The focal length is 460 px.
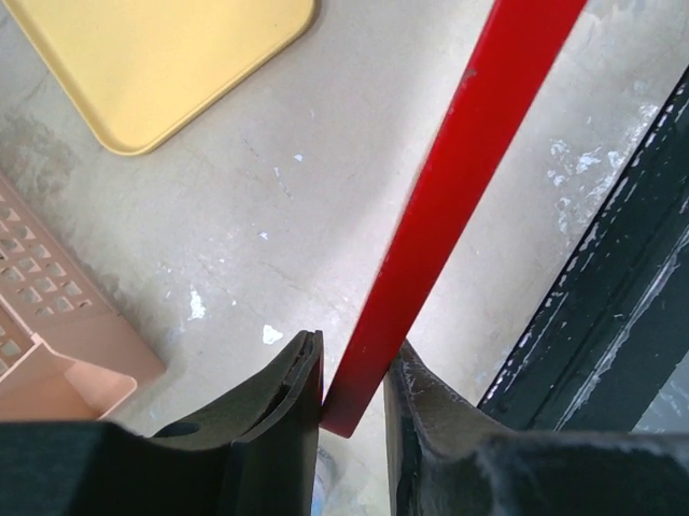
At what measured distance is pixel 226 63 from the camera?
0.39 meters

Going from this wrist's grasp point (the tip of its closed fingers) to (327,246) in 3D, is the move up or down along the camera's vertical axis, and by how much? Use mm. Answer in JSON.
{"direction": "up", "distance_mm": 36}

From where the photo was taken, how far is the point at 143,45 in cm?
40.2

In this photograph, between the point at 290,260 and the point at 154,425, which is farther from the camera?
the point at 154,425

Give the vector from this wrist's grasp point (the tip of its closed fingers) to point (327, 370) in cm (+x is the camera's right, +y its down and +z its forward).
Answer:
(-1.7, 6.8, 24.3)

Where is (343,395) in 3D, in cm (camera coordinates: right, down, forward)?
(0.0, 3.7, 12.4)

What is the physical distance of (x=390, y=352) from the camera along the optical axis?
11.0cm

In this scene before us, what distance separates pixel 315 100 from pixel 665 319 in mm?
326

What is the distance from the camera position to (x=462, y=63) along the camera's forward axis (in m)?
0.36

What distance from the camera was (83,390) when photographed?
428 millimetres

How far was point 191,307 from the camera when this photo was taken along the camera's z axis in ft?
1.35

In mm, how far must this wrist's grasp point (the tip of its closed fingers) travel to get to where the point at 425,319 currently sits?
239

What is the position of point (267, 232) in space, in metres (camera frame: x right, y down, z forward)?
(-0.064, -0.021, 0.396)

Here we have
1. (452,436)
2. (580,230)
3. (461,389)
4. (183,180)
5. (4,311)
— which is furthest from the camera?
(4,311)

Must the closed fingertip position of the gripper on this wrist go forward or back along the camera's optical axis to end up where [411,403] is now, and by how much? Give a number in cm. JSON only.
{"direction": "back", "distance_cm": 6.3}

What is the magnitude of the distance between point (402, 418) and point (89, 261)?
418 millimetres

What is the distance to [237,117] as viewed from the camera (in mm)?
394

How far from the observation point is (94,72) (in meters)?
0.41

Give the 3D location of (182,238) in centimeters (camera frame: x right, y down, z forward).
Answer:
(-13.9, -1.7, 40.9)

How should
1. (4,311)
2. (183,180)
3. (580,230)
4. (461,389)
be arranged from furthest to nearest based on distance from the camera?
(4,311) > (183,180) > (461,389) > (580,230)

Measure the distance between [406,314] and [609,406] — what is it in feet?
1.09

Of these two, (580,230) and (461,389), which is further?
(461,389)

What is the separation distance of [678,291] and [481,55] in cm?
36.1

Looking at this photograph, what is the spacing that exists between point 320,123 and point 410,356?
30.2 centimetres

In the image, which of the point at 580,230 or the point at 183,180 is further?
the point at 183,180

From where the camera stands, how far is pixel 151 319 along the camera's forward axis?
0.42 meters

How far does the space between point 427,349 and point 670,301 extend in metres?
0.19
